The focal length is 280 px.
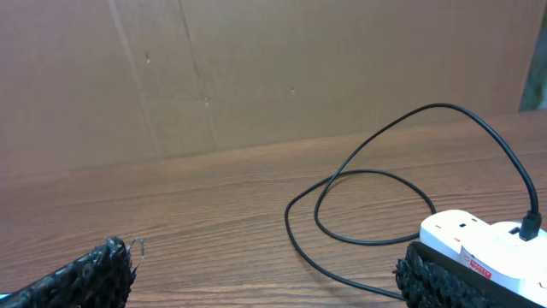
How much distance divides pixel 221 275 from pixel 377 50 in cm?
49.7

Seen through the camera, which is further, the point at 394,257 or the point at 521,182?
the point at 521,182

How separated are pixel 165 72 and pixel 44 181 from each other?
0.422 metres

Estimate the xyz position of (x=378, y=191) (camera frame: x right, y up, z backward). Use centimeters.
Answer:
(16.3, -5.9, -42.2)

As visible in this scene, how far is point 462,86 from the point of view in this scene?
57.7 cm

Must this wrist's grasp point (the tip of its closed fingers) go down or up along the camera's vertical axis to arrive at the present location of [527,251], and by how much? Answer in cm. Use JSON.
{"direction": "down", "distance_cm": 4.6}

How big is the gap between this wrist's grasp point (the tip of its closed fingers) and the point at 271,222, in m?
0.310

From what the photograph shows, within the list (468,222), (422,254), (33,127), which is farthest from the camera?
(33,127)

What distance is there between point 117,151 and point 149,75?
21.0 cm

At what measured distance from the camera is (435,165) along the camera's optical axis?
459 mm

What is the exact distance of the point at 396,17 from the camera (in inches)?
20.75

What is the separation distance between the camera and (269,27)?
0.546 metres

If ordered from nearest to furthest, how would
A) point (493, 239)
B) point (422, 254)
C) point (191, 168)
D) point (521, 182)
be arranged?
1. point (422, 254)
2. point (493, 239)
3. point (521, 182)
4. point (191, 168)

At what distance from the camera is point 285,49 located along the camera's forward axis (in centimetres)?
56.1

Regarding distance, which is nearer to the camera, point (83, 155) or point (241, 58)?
point (241, 58)

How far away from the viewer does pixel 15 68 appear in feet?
1.963

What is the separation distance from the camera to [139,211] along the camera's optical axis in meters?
0.482

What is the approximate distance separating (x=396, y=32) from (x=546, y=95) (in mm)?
357

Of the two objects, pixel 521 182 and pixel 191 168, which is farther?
pixel 191 168

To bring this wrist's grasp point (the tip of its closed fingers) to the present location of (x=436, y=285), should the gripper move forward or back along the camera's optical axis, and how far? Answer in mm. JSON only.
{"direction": "back", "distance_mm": 17}

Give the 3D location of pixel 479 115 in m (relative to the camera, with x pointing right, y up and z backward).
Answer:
(0.455, 0.082, -0.600)

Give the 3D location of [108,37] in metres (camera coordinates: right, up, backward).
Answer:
(-0.334, 0.238, -0.566)

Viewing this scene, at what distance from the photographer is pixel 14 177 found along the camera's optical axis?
711 mm

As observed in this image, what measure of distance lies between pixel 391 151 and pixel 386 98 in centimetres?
13.2

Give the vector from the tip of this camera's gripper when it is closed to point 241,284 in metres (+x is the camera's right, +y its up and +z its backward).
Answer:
(-0.033, -0.114, -0.217)

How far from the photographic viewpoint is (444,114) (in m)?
0.600

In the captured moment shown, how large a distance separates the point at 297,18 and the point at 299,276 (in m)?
0.460
